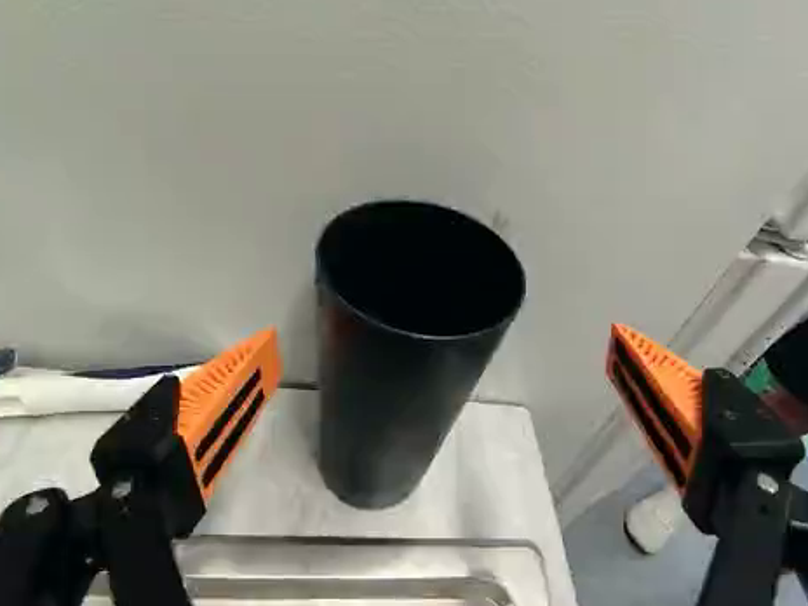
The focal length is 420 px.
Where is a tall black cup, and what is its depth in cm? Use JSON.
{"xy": [420, 286], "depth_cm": 23.2}
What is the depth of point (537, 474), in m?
0.29
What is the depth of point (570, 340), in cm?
29.0
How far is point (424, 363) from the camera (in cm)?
15.3
